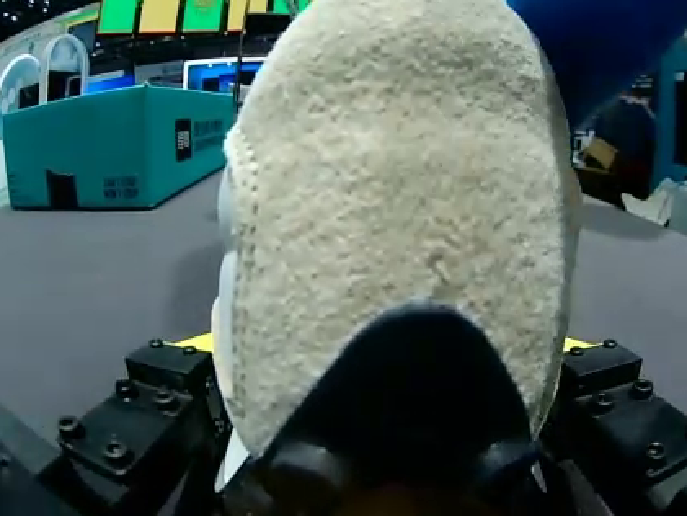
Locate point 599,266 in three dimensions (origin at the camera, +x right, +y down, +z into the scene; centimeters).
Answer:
(19.4, 1.4, 21.2)

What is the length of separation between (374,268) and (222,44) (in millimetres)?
5846

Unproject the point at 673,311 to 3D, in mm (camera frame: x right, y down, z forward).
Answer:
(202, 45, 142)

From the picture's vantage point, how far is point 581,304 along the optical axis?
0.169 m

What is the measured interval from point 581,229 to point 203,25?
6.001m

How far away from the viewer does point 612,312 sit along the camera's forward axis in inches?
6.13

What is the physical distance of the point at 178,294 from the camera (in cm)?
19.4

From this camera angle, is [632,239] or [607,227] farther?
[607,227]

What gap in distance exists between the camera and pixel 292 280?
5.3 centimetres

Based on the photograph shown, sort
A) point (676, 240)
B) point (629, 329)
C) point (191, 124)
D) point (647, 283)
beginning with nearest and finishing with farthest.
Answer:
point (629, 329)
point (647, 283)
point (676, 240)
point (191, 124)

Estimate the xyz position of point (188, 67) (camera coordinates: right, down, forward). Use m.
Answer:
(-2.502, -2.736, 4.322)

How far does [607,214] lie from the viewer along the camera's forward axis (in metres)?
0.349

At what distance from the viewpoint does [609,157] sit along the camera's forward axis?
2.971 metres

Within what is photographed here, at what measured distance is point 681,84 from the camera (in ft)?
2.157

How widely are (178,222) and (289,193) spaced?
308mm

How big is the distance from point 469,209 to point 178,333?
158 millimetres

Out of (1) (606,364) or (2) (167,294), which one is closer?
(1) (606,364)

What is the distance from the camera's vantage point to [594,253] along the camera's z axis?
0.237 meters

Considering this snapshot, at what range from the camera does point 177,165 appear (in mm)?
412

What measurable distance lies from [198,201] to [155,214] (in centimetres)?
6.5

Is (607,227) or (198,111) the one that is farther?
(198,111)

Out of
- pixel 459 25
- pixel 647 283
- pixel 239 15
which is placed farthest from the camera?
pixel 239 15
